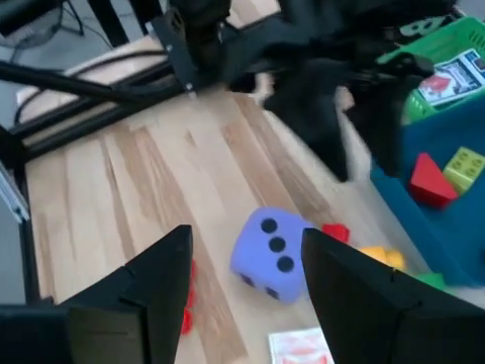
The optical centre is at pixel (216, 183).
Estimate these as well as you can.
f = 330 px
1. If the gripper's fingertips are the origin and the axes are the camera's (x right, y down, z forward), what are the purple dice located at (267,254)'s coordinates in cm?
(4.1, 5.3, 22.4)
